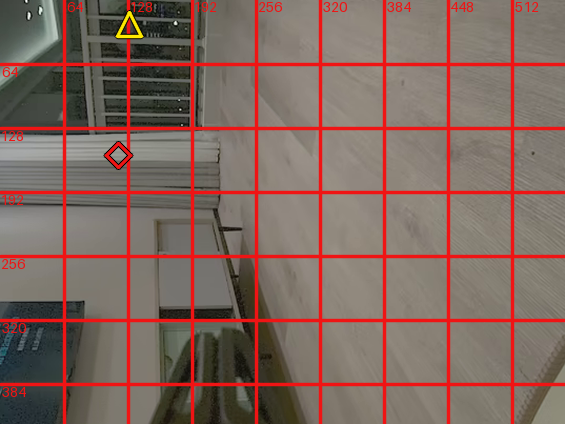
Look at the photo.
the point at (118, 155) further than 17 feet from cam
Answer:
nope
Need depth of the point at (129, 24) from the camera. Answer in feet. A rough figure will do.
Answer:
13 feet
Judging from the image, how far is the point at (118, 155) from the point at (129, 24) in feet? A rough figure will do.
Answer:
4 feet
